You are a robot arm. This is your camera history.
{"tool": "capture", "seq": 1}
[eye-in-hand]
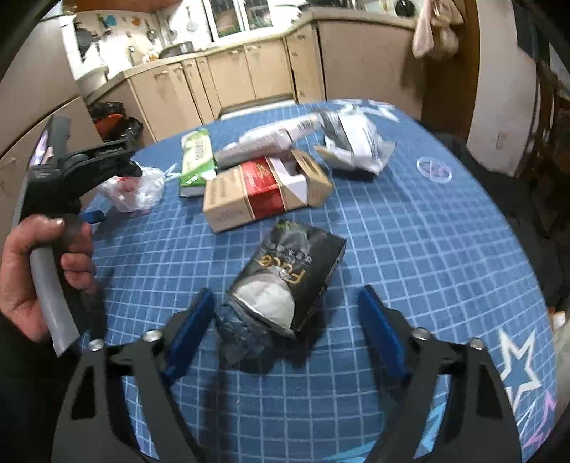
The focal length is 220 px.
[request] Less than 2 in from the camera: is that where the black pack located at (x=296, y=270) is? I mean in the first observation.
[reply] Nope
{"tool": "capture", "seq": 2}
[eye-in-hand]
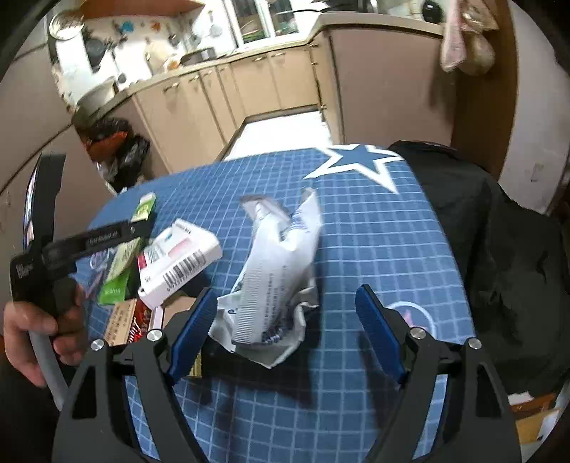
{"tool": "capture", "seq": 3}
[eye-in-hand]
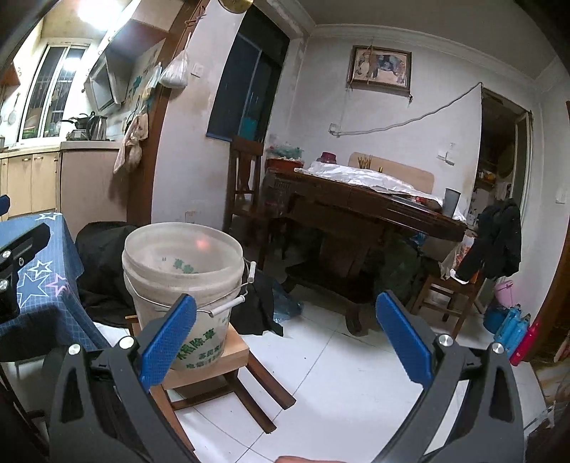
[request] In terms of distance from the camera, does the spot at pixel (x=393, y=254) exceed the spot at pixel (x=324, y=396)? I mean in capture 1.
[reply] Yep
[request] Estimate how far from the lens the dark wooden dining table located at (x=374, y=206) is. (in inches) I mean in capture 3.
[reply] About 26.2 in
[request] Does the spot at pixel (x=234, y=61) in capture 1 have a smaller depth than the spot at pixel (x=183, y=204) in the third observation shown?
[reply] Nope
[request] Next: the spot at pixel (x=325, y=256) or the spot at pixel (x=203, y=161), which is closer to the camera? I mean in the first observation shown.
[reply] The spot at pixel (x=325, y=256)
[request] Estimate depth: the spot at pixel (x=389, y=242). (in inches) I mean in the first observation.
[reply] About 5.6 in
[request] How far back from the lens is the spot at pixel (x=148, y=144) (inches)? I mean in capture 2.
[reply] About 31.1 in
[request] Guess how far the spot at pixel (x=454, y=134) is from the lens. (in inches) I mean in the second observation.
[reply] About 25.7 in
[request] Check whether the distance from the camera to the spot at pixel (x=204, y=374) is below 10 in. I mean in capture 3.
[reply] Nope
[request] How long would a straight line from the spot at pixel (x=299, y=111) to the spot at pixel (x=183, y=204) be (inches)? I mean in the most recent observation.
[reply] About 57.3 in
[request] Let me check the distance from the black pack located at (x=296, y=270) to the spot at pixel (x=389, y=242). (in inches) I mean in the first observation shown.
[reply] About 2.9 in
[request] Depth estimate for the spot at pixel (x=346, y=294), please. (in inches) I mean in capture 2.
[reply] About 5.6 in
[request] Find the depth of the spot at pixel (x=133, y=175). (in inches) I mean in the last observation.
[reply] About 42.1 in
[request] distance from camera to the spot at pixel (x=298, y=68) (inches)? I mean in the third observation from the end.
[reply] About 44.9 in
